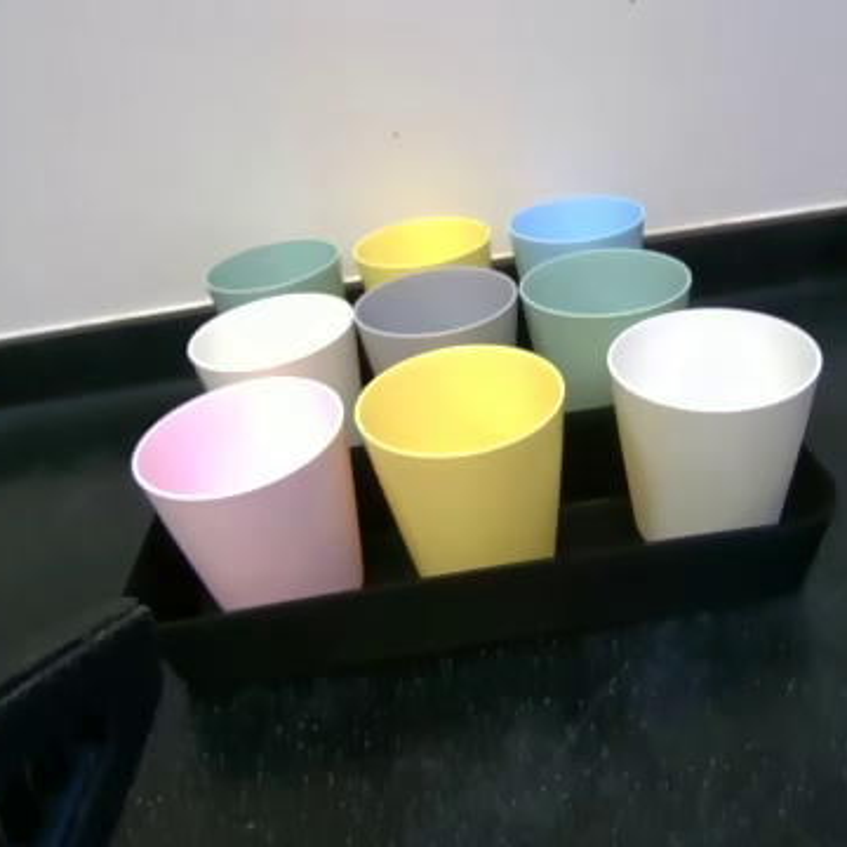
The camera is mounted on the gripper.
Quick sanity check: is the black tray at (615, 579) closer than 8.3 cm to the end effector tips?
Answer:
no
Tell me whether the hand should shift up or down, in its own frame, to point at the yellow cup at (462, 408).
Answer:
down
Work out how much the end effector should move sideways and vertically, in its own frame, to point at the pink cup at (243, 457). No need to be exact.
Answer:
11 cm left, 7 cm down
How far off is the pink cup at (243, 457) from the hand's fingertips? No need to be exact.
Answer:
approximately 23 cm
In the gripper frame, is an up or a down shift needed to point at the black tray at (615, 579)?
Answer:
down
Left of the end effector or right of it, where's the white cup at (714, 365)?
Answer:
right
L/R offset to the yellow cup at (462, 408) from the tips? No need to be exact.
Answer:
2 cm left
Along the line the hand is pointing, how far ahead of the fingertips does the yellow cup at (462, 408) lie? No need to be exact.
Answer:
approximately 20 cm
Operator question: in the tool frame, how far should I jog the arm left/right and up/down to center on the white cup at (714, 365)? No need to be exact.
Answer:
8 cm right, 4 cm down
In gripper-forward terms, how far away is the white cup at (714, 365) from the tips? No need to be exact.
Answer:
approximately 21 cm
